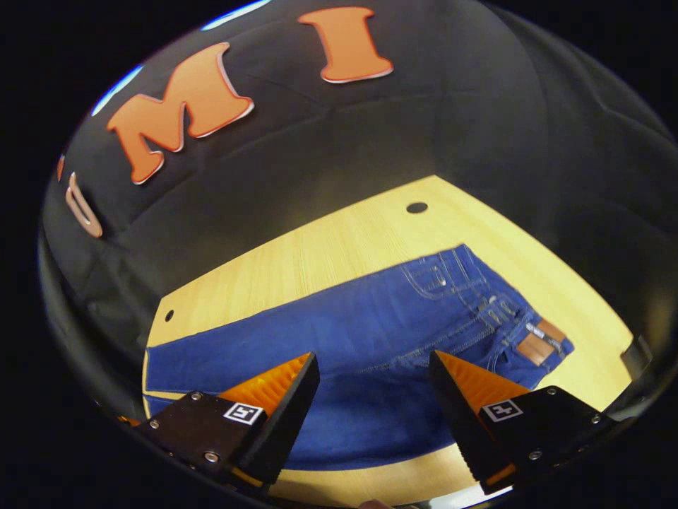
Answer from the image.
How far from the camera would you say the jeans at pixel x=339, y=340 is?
I'd say 0.326 meters.
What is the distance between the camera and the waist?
0.177 meters from the camera.
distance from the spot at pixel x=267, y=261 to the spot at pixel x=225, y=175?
It comes to 0.280 meters.
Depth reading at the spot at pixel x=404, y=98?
Close to 0.411 meters.
